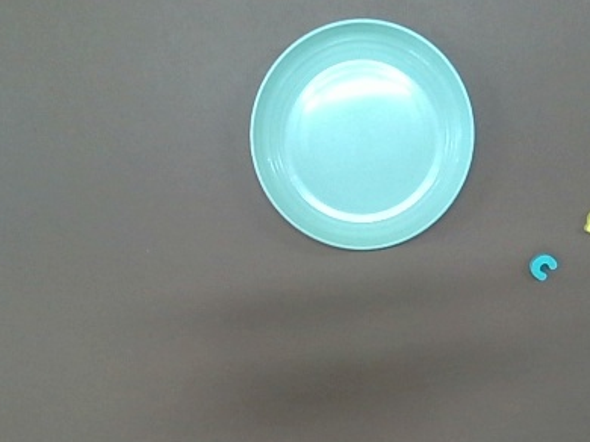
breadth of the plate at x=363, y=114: 19.4 cm.
